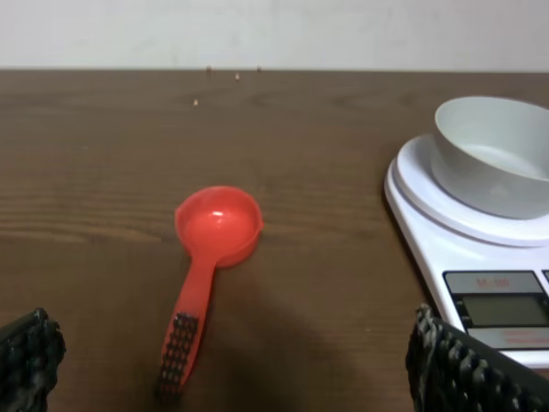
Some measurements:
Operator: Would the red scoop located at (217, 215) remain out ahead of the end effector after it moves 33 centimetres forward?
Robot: No
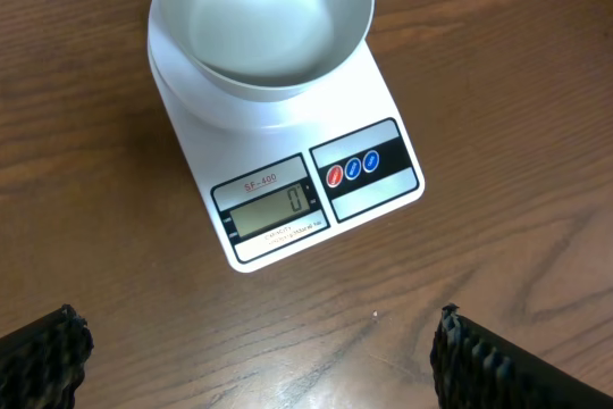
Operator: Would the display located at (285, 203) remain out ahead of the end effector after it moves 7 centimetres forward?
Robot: Yes
